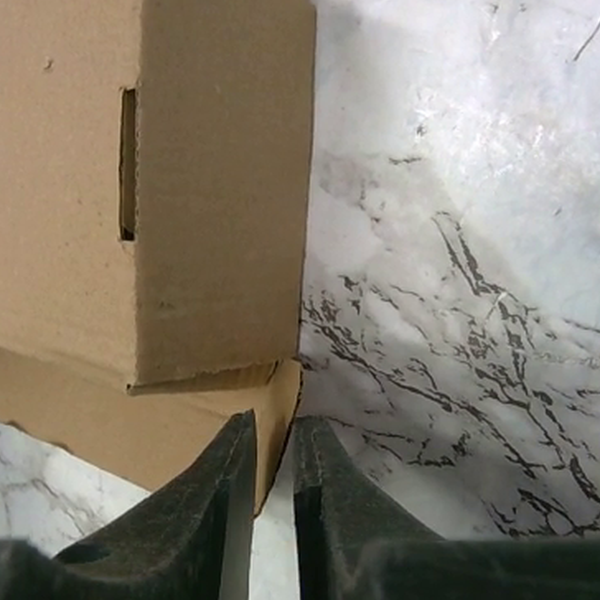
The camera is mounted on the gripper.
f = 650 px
The side offset from the fingertips to the cardboard at pixel (x=73, y=144) works out to 4 cm to the left.
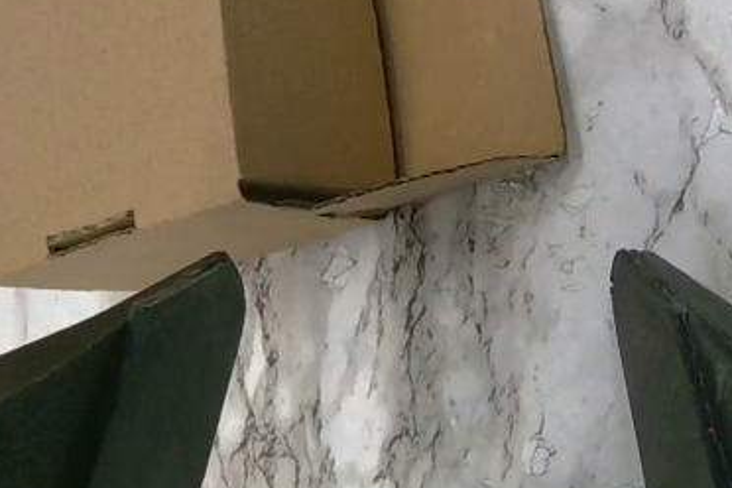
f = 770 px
The side offset from the fingertips to the box at pixel (x=252, y=0) works out to 4 cm to the left.
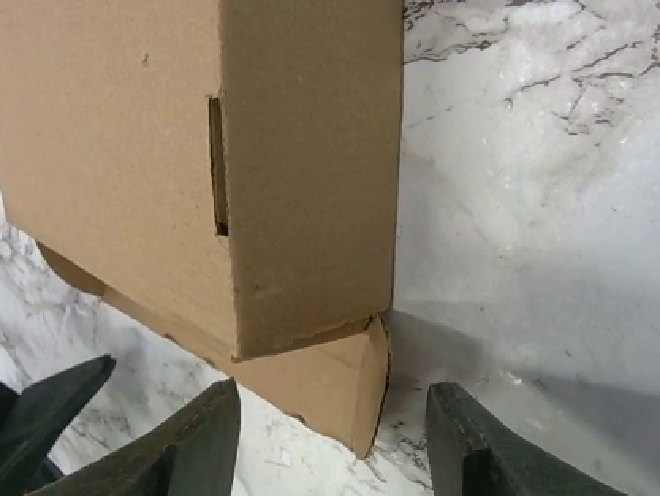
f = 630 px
The side offset from the fingertips to the box at pixel (x=193, y=97) works out to 3 cm to the left.
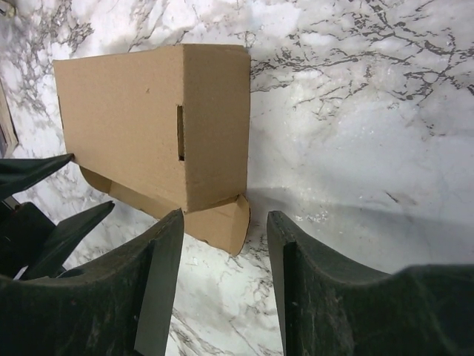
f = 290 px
The side offset from the fingertips to the box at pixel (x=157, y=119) works out to 4 cm to the left.
